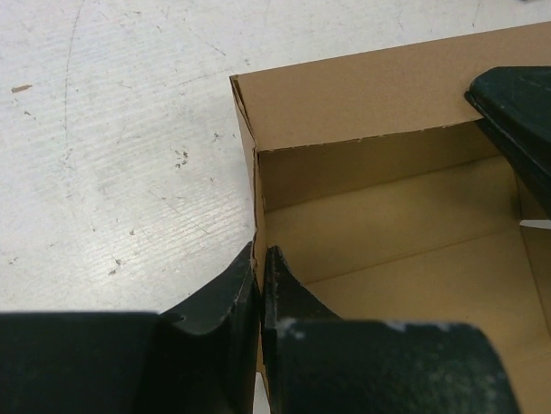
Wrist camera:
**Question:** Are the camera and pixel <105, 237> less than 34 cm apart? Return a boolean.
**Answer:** True

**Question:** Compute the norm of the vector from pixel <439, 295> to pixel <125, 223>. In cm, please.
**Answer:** 19.8 cm.

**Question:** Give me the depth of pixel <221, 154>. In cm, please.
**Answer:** 23.4 cm.

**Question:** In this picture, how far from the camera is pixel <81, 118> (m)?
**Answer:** 0.227 m.

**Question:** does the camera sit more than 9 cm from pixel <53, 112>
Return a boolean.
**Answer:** True

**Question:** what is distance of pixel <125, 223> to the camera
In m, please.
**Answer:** 0.221 m.

